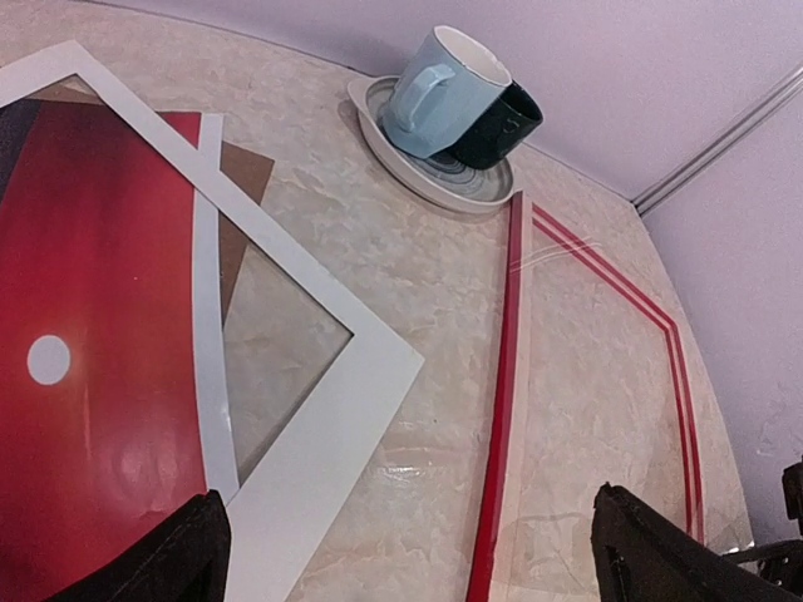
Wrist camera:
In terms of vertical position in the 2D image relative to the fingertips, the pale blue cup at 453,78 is further up.
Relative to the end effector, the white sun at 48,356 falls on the left.
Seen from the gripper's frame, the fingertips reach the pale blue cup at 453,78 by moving 4.0 cm right, 10.5 cm up and 30.0 cm forward.
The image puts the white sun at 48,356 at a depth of 17.2 cm.
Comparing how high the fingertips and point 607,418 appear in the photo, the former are lower.
